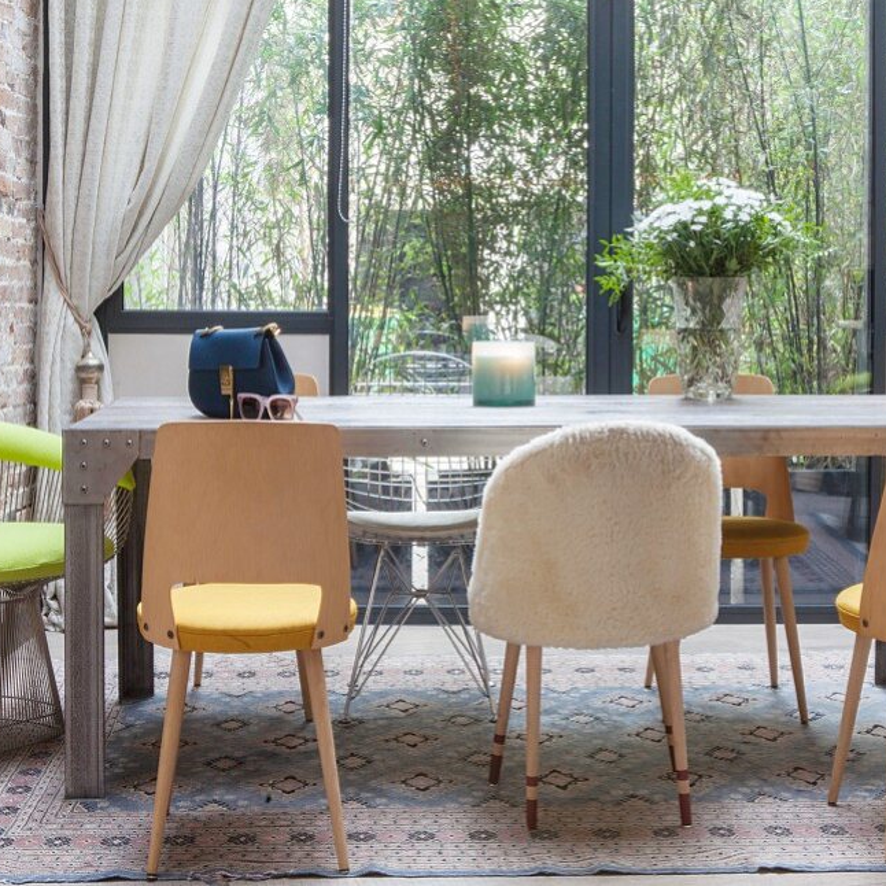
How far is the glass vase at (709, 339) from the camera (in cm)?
382.8
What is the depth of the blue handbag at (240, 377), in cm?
339.1
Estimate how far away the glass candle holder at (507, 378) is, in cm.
371.1
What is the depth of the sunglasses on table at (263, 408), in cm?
340.4
